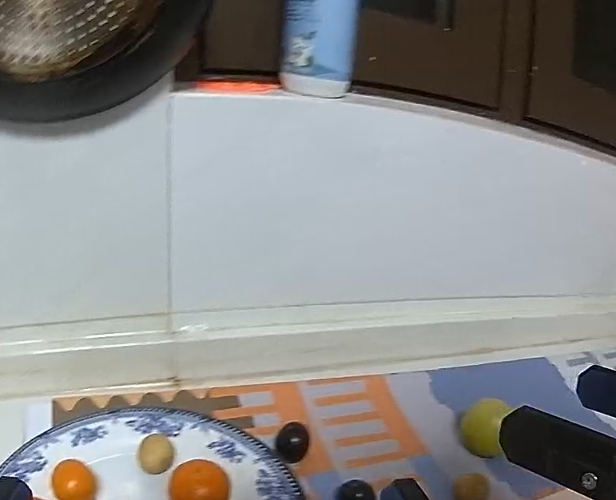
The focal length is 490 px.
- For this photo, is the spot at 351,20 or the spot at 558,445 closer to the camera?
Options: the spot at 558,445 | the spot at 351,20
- the spot at 558,445
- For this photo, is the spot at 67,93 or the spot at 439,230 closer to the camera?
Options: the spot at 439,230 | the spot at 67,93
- the spot at 67,93
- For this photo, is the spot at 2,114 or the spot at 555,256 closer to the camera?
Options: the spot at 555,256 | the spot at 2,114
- the spot at 2,114
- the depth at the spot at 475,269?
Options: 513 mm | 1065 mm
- 513 mm
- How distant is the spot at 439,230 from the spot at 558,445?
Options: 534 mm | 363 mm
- 363 mm
